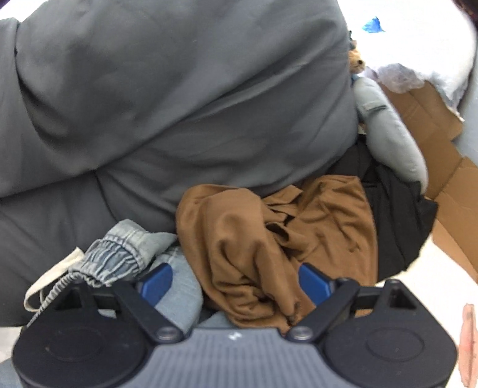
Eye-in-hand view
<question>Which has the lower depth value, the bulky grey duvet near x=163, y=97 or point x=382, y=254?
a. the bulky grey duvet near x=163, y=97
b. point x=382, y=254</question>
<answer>a. the bulky grey duvet near x=163, y=97</answer>
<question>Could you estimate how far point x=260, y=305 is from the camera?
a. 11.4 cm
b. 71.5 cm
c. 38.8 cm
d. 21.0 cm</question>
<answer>d. 21.0 cm</answer>
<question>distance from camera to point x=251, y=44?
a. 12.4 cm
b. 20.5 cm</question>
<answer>b. 20.5 cm</answer>
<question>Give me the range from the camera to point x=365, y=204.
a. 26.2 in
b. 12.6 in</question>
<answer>b. 12.6 in</answer>
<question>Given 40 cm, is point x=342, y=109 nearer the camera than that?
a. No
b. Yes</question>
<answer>b. Yes</answer>
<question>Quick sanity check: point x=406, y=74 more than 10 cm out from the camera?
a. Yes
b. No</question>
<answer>a. Yes</answer>
